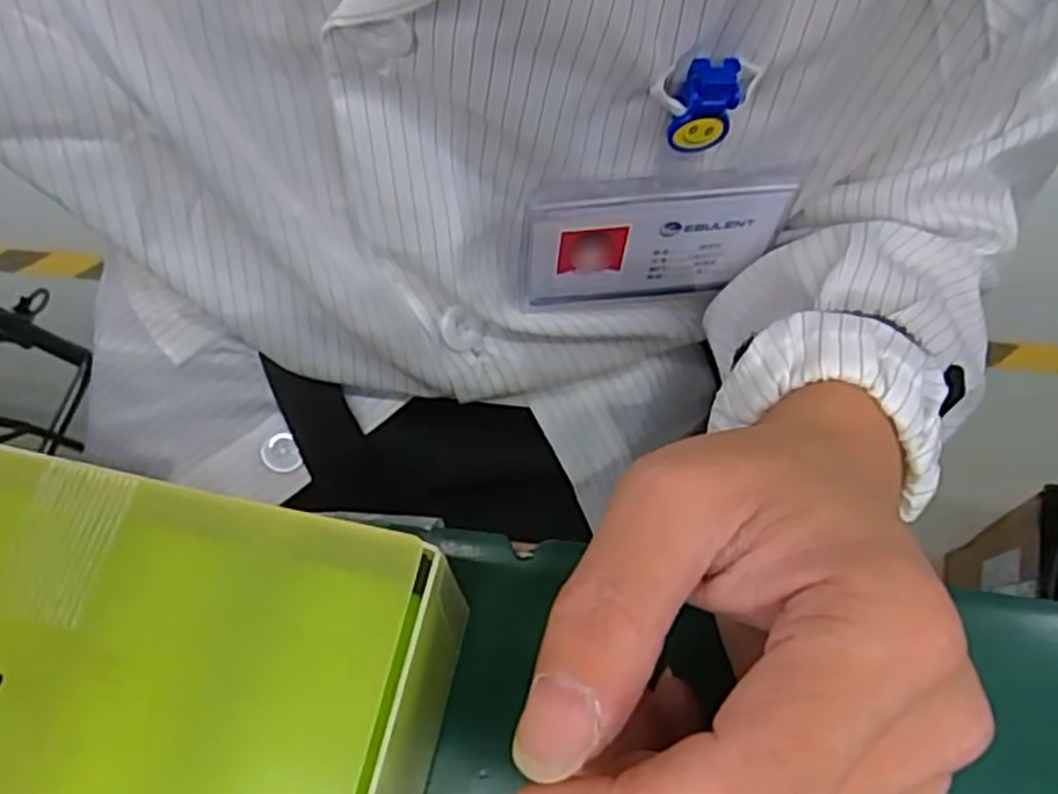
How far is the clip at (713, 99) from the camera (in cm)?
23.6
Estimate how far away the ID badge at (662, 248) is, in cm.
30.6
